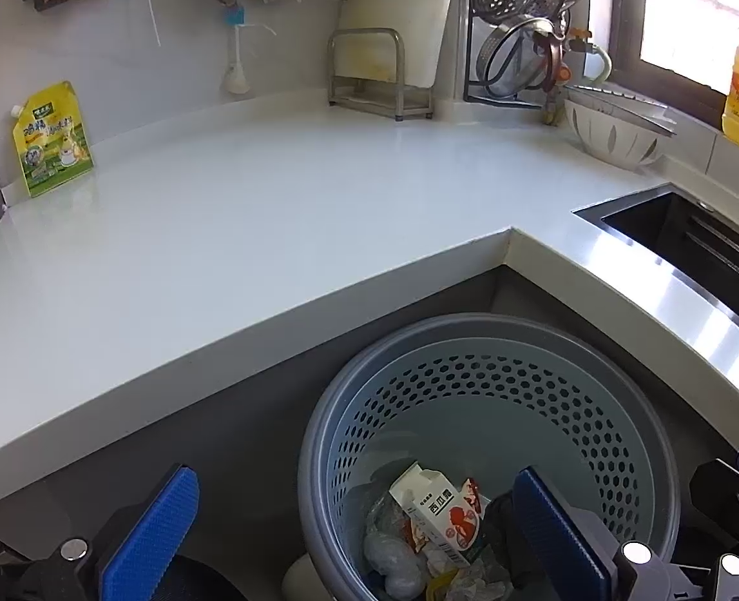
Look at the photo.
Input: Locate a yellow-green spout pouch and estimate the distance from the camera (metres).
Output: (51, 138), 0.454 m
Input: Let me know the depth of the spot at (335, 28).
Output: approximately 0.669 m
Input: Range to the spot at (412, 260)?
Output: approximately 0.260 m
Input: Where in the image do you see the round blue-grey perforated bin, and how far from the camera (in metres)?
Output: (492, 377), 0.346 m
Input: How much distance separates the camera from the counter @ (241, 216)?
Output: approximately 0.316 m
